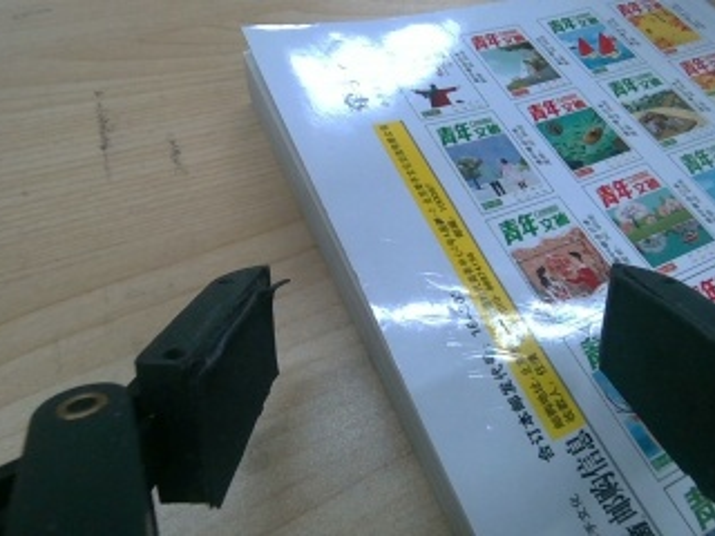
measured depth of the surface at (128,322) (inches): 5
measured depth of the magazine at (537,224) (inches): 5
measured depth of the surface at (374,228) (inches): 5
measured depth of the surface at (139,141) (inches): 6
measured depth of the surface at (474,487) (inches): 4
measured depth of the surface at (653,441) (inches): 4
